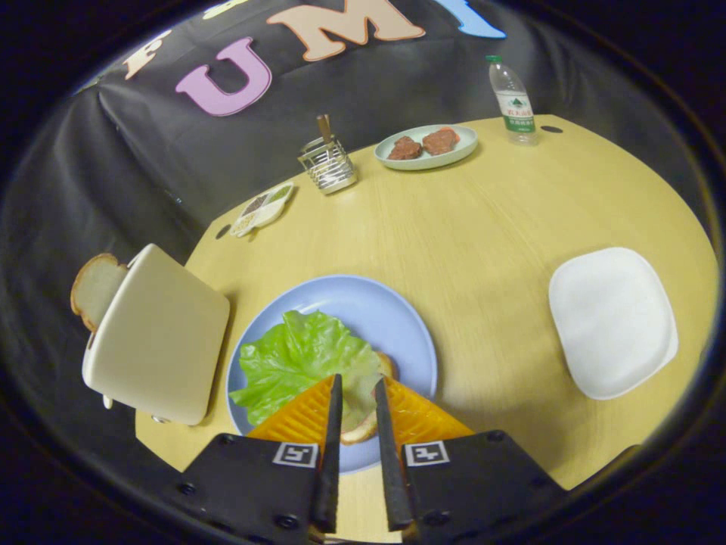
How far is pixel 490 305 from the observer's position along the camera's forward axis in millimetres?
203

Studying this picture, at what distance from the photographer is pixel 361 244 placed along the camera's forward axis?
33.0 centimetres

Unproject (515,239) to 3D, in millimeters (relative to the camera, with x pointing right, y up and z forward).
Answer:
(168, 44, 236)

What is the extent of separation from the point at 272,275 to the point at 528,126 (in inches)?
21.79

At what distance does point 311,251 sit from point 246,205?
441 millimetres

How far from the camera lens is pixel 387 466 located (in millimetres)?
60

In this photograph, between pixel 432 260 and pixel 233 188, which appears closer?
pixel 432 260

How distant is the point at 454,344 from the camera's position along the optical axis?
0.194 m

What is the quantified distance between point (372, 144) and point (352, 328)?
2.293 feet

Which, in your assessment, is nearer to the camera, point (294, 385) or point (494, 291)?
point (294, 385)

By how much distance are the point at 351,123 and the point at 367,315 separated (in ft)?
2.275

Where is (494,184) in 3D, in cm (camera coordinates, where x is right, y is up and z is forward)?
(19.2, 15.1, 30.8)

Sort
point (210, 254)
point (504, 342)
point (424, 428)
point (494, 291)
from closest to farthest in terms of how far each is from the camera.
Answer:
point (424, 428), point (504, 342), point (494, 291), point (210, 254)

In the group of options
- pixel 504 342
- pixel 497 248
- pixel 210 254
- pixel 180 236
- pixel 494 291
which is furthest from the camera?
pixel 180 236

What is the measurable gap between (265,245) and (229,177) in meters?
0.493

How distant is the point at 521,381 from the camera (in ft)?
0.478

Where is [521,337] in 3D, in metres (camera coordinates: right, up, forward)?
(0.132, -0.061, 0.170)

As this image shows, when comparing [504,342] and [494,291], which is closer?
[504,342]

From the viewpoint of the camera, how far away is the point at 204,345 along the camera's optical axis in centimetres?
25.9

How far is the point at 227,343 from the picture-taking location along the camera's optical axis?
0.310m

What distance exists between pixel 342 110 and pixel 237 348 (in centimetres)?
74.5

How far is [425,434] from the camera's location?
79mm

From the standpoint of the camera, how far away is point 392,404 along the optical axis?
0.109m
